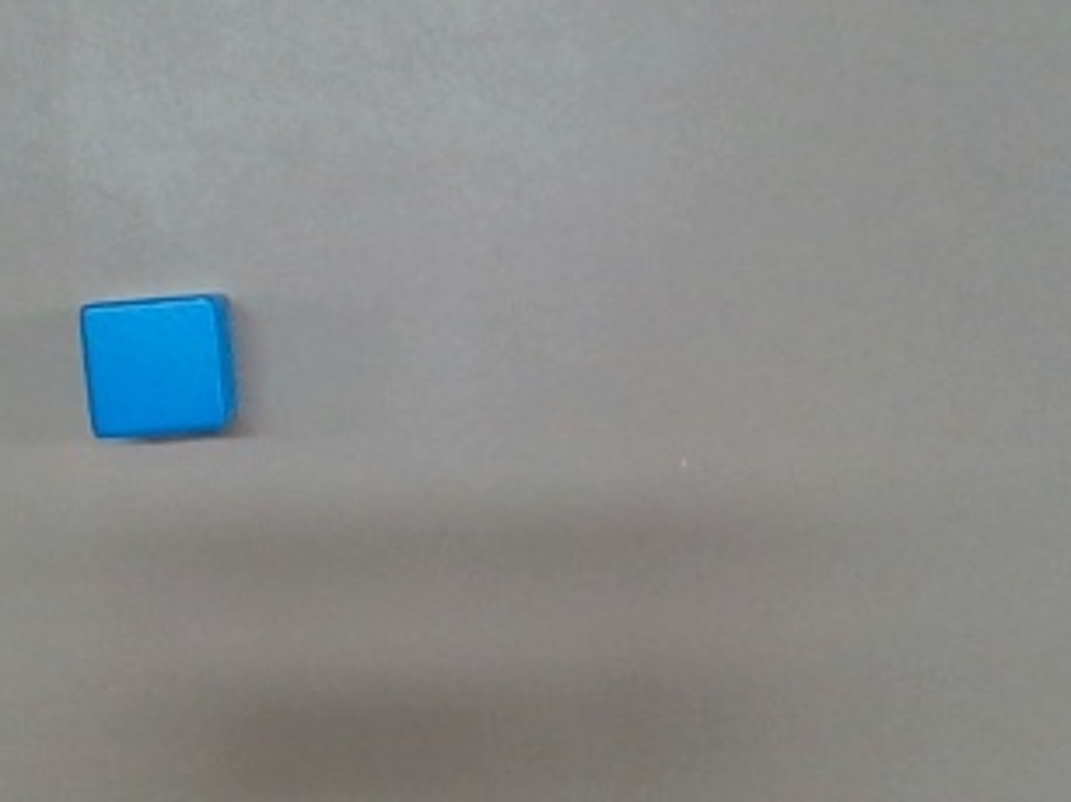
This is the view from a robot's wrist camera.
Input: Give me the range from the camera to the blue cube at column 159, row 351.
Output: About 19.8 inches from the camera.
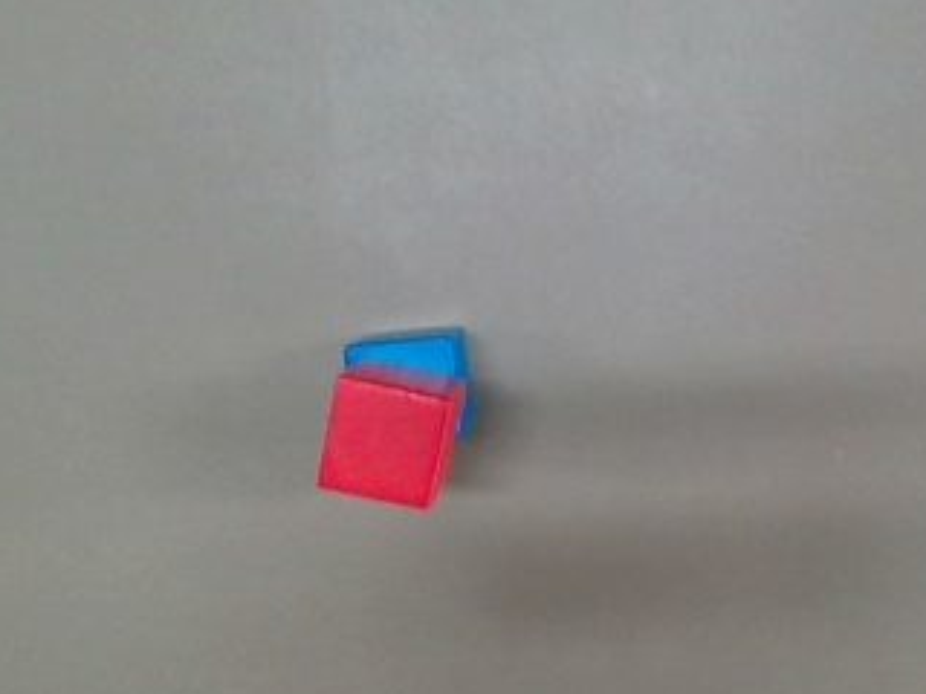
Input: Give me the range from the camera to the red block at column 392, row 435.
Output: About 18.2 inches from the camera.
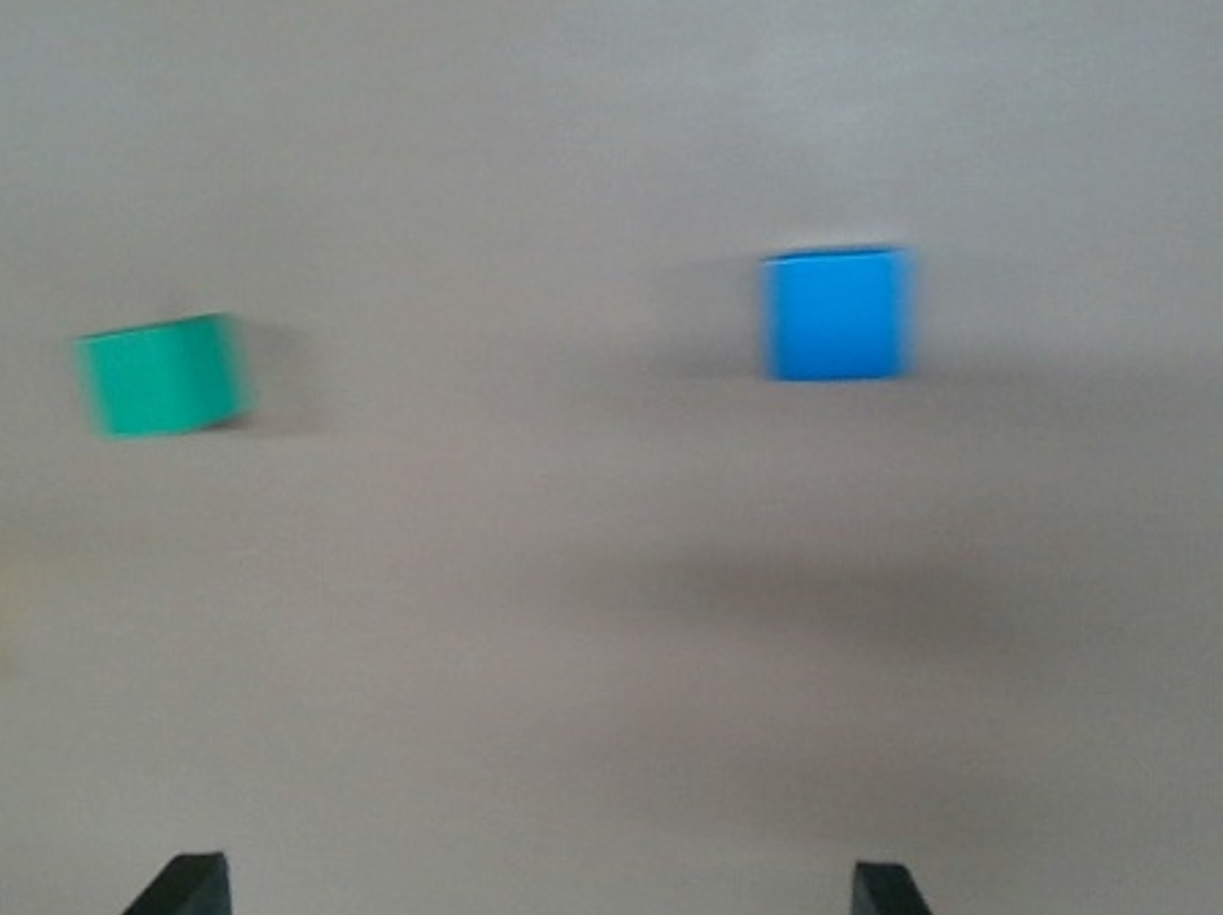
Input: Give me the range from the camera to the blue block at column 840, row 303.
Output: About 16.3 inches from the camera.
